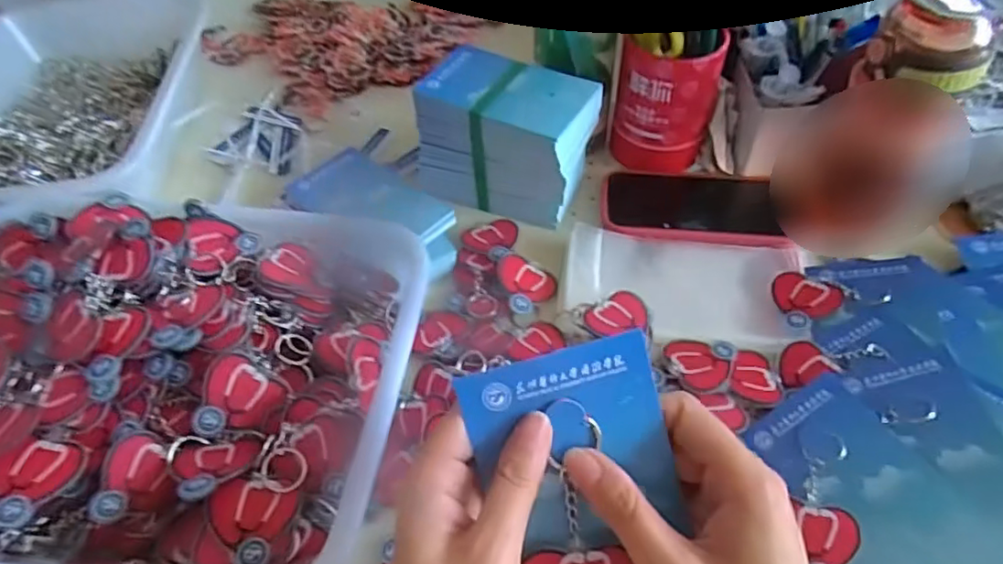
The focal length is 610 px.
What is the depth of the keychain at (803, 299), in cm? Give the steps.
Endpoints: (771, 282), (840, 307)
True span ~ 5.7 cm
Apparent span = sqrt((840 - 771)**2 + (307 - 282)**2) = 73 px
Depth = focal length * true span / apparent span = 610 * 5.7 / 73 = 47.6 cm
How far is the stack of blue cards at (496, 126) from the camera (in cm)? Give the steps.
Endpoints: (413, 89), (590, 140)
True span ~ 16.0 cm
Apparent span = sqrt((590 - 413)**2 + (140 - 89)**2) = 184 px
Depth = focal length * true span / apparent span = 610 * 16.0 / 184 = 53.0 cm
